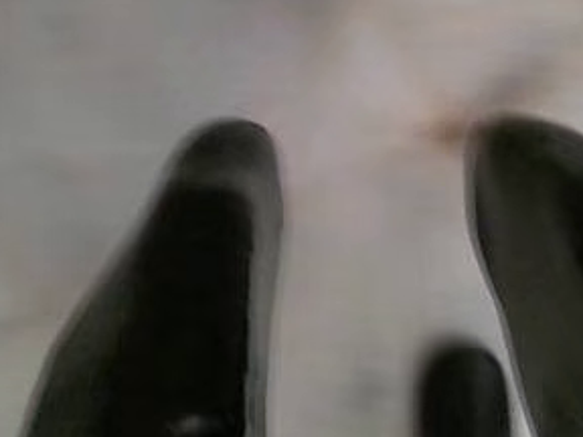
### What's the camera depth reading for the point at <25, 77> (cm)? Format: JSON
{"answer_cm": 77.7}

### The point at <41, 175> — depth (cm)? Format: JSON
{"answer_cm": 76.9}

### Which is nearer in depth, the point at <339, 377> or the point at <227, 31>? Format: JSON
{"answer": "point at <339, 377>"}

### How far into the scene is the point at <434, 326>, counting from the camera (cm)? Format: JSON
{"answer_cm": 65.1}

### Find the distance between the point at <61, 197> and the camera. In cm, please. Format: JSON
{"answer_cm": 76.6}

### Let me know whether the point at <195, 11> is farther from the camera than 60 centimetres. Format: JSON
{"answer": true}

